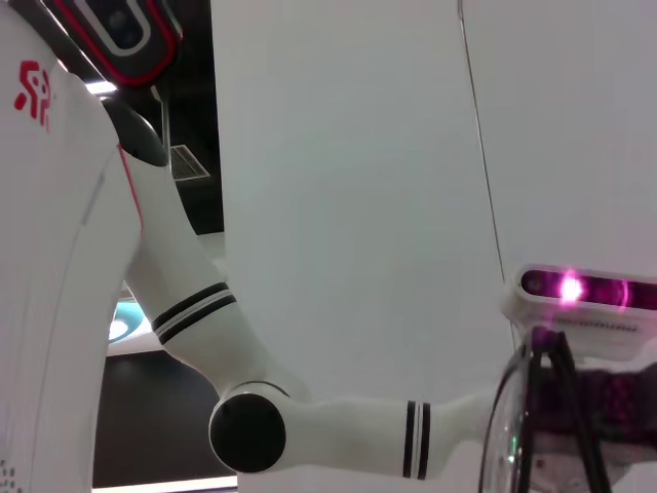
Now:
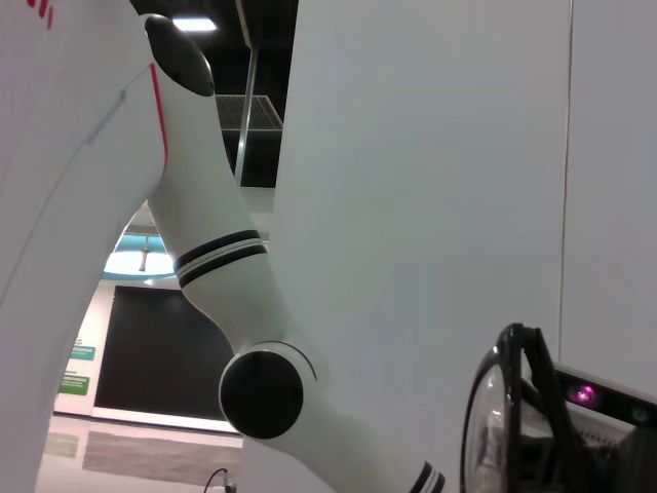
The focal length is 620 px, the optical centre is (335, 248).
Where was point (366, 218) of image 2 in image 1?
[316, 248]
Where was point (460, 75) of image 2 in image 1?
[376, 104]
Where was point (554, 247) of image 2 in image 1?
[489, 243]
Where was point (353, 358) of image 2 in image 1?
[328, 382]
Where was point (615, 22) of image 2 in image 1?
[502, 36]
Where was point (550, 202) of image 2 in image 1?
[477, 205]
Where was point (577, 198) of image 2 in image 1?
[500, 197]
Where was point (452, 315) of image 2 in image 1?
[411, 323]
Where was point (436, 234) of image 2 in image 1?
[382, 251]
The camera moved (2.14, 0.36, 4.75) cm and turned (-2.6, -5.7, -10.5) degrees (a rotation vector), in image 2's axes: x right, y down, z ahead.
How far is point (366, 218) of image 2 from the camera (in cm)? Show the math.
In image 1: (316, 248)
Lens distortion: small
Corrected for the turn = (316, 248) rotated by (2.6, 5.7, 10.5) degrees = (380, 222)
Disparity in x = 380 - 366 = 14 px
Pixels from centre = 380 - 335 = 45 px
Depth = (focal length × move right - pixels from centre × move ahead) / disparity = (620 × 2.14 - 45 × 4.75) / 14 = (1326.8 - 213.75) / 14 = 1113.05 / 14 = 79.5 cm
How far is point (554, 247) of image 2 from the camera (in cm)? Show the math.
In image 1: (489, 243)
Lens distortion: small
Corrected for the turn = (489, 243) rotated by (2.6, 5.7, 10.5) degrees = (557, 249)
Disparity in x = 557 - 554 = 3 px, too small to triangulate
Depth ≈ 76.5 cm
